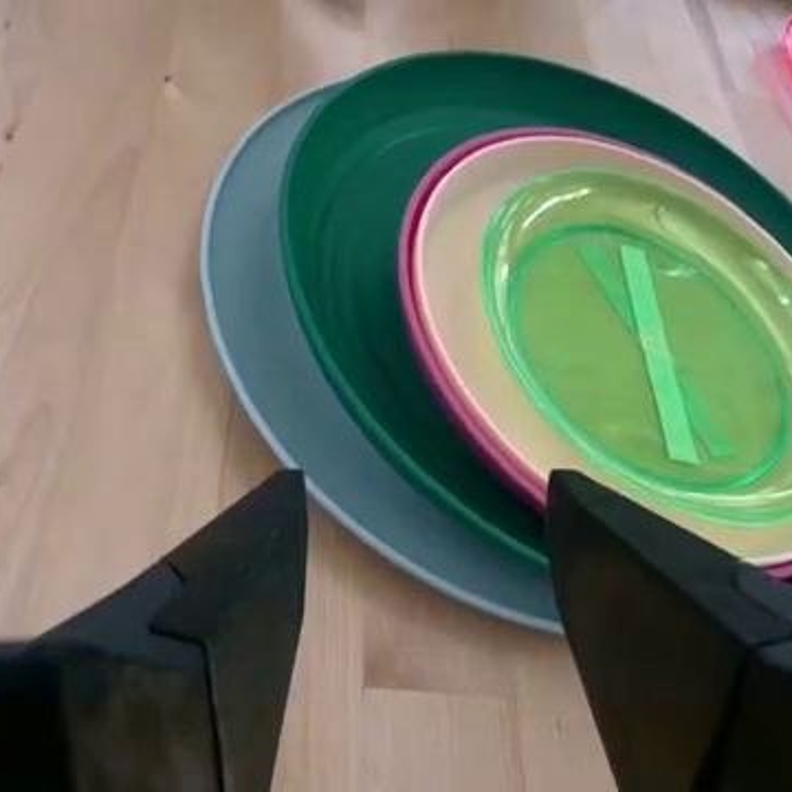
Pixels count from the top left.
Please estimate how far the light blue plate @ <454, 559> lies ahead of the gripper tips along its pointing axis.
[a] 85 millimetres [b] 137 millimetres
a
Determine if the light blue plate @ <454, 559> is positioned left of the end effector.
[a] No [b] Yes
a
